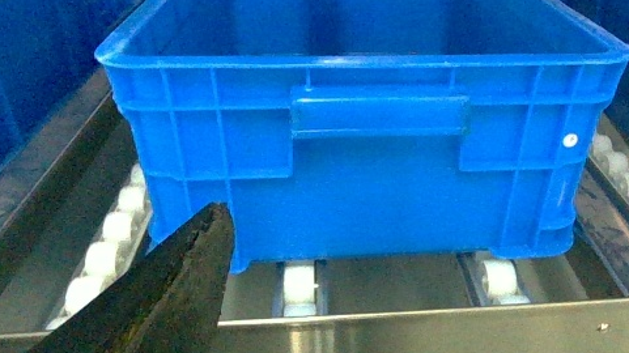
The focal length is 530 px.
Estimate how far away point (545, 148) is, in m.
0.349
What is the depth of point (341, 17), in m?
0.702
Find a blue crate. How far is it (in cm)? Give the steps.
Pixel: (379, 97)
Edges: (120, 109), (615, 84)
Size in the image = sqrt((615 - 120)**2 + (109 - 84)**2) = 496 px
Real size ~ 30.0 cm
Depth = focal length * real size / size in the image = 530 * 30.0 / 496 = 32.1 cm
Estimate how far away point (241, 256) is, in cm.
37.1
